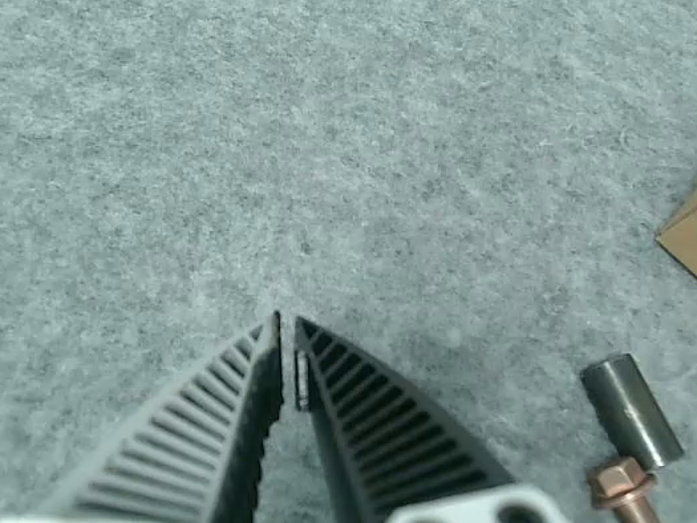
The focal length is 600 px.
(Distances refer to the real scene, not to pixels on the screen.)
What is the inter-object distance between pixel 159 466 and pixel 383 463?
0.108ft

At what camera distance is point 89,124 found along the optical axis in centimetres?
18.5

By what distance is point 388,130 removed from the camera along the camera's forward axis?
0.21 metres

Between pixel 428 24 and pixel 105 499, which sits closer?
pixel 105 499

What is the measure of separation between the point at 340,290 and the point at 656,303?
0.380 ft

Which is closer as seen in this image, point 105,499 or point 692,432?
point 105,499

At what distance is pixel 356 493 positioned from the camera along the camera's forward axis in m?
0.09

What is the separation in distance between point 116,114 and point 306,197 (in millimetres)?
65

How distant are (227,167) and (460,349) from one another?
0.09m

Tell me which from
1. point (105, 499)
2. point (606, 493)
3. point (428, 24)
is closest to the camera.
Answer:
point (105, 499)

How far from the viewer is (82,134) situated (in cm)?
18.3

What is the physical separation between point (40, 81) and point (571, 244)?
0.606 ft

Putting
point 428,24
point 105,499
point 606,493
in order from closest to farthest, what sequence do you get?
point 105,499 → point 606,493 → point 428,24

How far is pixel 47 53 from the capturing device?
0.618ft

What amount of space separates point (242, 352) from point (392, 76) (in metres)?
0.14

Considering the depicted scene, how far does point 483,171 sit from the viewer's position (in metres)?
0.22

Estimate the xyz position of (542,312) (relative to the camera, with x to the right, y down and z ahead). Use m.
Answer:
(0.065, 0.017, 0.203)

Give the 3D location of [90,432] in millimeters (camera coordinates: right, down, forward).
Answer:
(-66, 44, 156)

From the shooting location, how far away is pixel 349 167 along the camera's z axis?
0.671ft

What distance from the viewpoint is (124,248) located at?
6.85 inches

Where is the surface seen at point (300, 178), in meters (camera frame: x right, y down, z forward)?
(-0.016, -0.027, 0.198)

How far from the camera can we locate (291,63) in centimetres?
21.2

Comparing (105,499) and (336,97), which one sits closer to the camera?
(105,499)
